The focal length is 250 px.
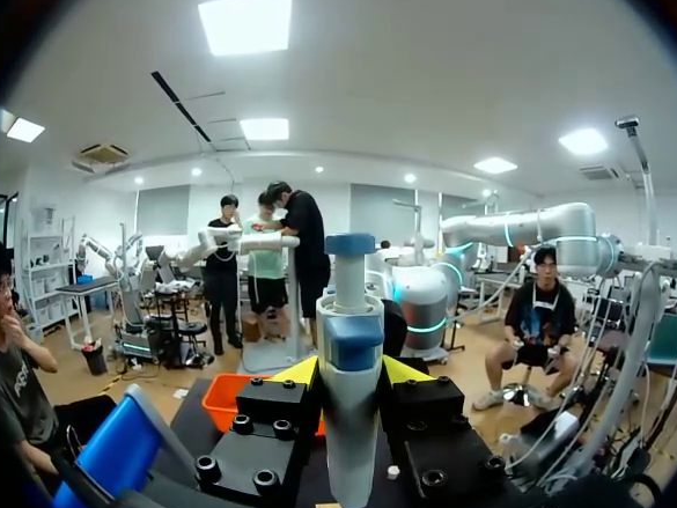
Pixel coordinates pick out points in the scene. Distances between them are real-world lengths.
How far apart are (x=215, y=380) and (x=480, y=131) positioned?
11.267 ft

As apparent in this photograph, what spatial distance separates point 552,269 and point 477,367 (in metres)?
1.390

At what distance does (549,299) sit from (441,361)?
1.347m

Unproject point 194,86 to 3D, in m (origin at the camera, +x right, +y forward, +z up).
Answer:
(-1.322, 1.566, 1.552)

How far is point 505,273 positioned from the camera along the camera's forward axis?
384.6cm

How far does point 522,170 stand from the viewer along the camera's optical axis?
344.4cm

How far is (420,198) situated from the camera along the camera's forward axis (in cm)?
592.2

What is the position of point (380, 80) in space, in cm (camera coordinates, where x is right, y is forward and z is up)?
(35.4, 178.1, 156.6)

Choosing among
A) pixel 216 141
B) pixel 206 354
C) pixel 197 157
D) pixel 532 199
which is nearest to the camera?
pixel 206 354

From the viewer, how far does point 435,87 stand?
5.784 ft

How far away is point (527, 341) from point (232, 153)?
4.248 metres

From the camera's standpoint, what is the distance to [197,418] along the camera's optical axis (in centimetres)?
43.4

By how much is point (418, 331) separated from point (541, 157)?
163.02 inches

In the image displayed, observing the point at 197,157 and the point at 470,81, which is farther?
the point at 197,157

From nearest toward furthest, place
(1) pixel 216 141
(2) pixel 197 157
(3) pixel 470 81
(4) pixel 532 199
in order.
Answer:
(3) pixel 470 81 → (1) pixel 216 141 → (2) pixel 197 157 → (4) pixel 532 199

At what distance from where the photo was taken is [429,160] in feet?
12.717

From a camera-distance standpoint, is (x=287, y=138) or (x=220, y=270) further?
(x=287, y=138)

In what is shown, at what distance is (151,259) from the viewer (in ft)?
13.995

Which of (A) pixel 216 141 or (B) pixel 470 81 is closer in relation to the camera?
(B) pixel 470 81

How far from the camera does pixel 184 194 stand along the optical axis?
470.3 centimetres

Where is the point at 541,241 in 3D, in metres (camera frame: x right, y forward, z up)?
(0.513, 0.468, 0.040)

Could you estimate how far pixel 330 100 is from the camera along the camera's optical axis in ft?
7.137

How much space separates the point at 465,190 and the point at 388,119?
3747 millimetres
